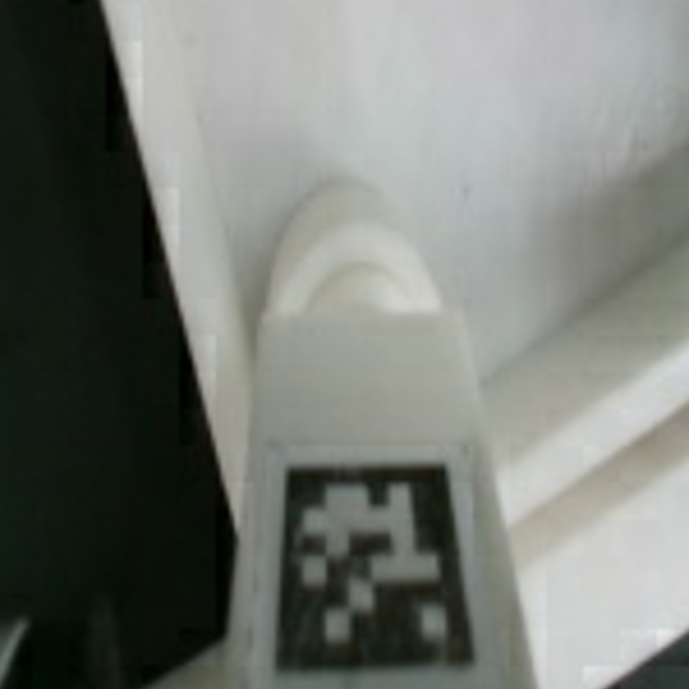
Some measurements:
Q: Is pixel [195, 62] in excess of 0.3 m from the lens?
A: No.
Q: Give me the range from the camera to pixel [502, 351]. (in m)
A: 0.16 m or so.
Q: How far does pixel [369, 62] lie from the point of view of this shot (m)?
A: Approximately 0.14 m.
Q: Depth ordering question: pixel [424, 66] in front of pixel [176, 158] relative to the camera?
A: No.
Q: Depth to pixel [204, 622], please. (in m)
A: It's 0.16 m away.
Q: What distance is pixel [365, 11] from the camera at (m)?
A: Pixel [365, 11] sits about 0.14 m away.
